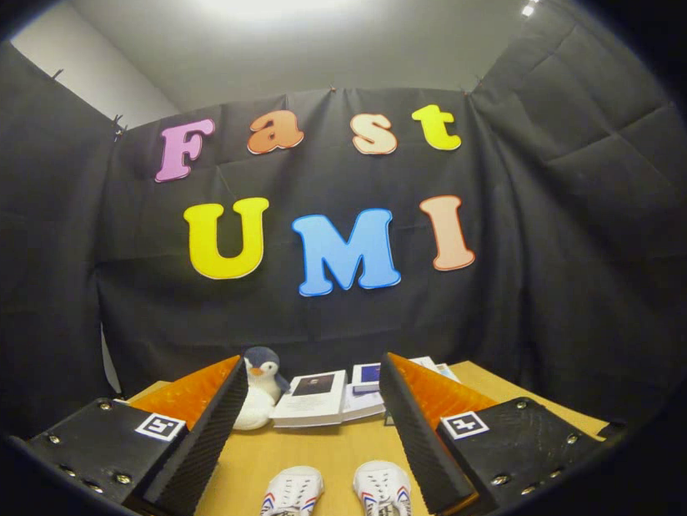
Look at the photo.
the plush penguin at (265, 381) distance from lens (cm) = 63.8
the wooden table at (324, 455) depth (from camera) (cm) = 41.6
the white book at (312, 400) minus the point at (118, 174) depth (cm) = -30.9
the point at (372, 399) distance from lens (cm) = 57.2
